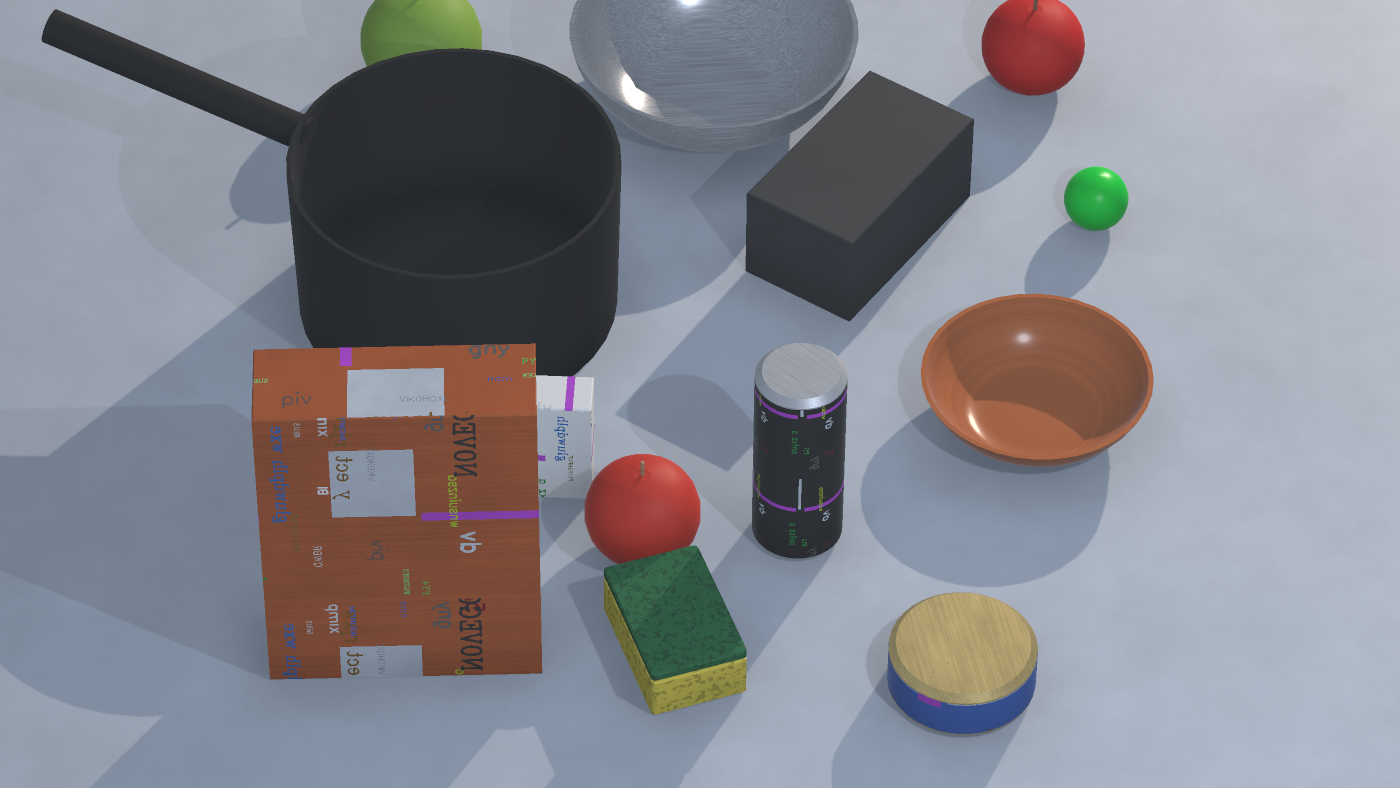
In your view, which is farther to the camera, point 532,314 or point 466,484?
point 532,314

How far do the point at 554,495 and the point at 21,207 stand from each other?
0.415m

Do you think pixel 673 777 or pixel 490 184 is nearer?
pixel 673 777

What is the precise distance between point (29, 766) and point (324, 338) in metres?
0.354

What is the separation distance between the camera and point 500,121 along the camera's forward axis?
3.510 metres

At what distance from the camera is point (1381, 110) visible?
3.612 metres

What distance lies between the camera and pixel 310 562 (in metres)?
3.202

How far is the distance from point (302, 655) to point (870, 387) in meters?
0.405

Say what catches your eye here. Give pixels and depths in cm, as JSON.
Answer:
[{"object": "box", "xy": [859, 195], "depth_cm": 345.8}, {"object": "ball", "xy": [1096, 198], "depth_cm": 350.5}]

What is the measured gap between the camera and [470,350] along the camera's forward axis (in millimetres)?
3157

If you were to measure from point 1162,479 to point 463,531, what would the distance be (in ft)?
1.484

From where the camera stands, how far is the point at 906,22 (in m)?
3.667

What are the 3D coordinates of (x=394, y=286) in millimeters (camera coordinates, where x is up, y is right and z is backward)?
(63, -179, -3350)

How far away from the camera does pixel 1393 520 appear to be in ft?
11.037

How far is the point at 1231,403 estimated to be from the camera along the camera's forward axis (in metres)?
3.431

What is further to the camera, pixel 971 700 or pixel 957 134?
pixel 957 134

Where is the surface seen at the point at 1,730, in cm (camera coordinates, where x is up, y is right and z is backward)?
(-19.1, -39.6, -324.4)

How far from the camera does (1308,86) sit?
3627 millimetres
